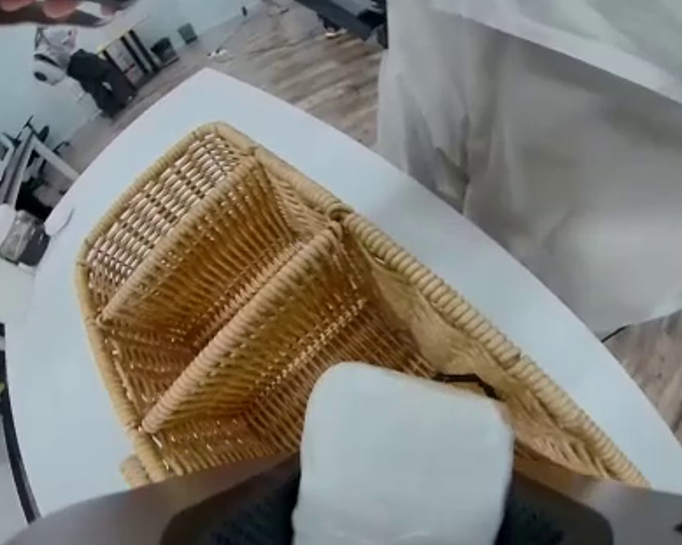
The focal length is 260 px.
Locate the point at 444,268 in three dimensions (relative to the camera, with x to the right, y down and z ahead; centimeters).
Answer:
(7.6, -0.4, 18.7)

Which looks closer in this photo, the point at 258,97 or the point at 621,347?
the point at 258,97

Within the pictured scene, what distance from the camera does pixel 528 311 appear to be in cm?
15.9

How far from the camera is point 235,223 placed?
149 mm

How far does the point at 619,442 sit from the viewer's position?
0.327ft

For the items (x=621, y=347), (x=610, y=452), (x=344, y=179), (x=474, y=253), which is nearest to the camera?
(x=610, y=452)

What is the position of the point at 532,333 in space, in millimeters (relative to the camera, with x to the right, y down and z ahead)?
(133, 39, 152)

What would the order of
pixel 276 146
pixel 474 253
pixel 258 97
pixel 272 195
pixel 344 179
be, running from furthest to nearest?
1. pixel 258 97
2. pixel 276 146
3. pixel 344 179
4. pixel 474 253
5. pixel 272 195

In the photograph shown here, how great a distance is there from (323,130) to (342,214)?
0.718 feet

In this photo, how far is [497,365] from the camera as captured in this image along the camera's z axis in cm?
7.6

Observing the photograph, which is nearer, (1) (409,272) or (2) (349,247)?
(1) (409,272)

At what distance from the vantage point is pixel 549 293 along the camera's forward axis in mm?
160

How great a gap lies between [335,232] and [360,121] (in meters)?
1.564

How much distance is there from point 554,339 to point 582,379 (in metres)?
0.038

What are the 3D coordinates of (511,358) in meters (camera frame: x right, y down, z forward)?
(0.055, 0.026, 0.071)

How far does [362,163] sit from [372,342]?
0.168 meters

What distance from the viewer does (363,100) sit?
4.951 feet

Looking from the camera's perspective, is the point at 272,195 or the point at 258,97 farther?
the point at 258,97

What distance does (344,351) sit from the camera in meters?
0.165

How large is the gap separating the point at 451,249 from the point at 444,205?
0.138ft

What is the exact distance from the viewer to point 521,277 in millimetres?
170

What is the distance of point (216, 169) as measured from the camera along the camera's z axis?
17.2 cm

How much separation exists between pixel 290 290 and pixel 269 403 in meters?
0.095
